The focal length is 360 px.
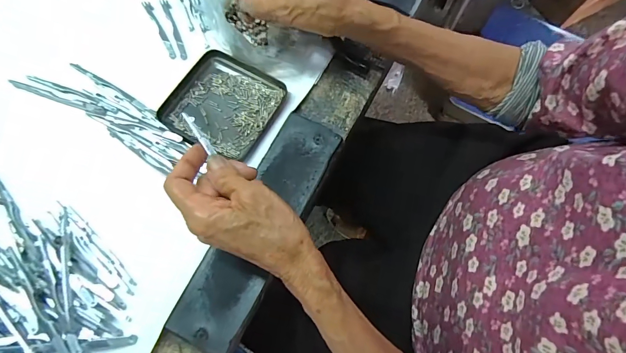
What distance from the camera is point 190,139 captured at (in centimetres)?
34.1

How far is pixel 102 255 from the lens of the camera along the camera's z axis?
1.006ft

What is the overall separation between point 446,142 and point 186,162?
32.9cm

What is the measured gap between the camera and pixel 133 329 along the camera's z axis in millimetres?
286

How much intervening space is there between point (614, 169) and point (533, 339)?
0.10m

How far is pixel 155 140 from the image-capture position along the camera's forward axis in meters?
0.34

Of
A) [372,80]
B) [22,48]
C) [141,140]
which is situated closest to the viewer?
[141,140]

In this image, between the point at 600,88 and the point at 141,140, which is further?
the point at 141,140

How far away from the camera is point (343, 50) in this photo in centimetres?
37.9

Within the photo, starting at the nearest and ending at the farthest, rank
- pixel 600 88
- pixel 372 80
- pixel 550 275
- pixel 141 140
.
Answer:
pixel 550 275 → pixel 600 88 → pixel 141 140 → pixel 372 80

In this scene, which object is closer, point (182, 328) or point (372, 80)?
point (182, 328)

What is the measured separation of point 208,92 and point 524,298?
321 mm

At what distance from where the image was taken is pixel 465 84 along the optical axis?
349 mm

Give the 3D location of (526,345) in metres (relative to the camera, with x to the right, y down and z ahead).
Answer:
(0.126, 0.100, 0.213)

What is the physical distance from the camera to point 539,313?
0.686 feet

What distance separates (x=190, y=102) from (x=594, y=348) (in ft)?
1.16

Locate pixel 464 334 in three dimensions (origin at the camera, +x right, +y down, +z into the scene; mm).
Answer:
(112, 117, 267)

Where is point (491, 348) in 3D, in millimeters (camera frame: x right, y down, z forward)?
(120, 115, 242)

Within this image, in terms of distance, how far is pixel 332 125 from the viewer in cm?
35.8

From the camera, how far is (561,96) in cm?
30.2

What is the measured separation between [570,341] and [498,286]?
6.7 cm

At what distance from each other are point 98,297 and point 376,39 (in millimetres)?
322

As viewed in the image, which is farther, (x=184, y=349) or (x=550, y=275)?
(x=184, y=349)
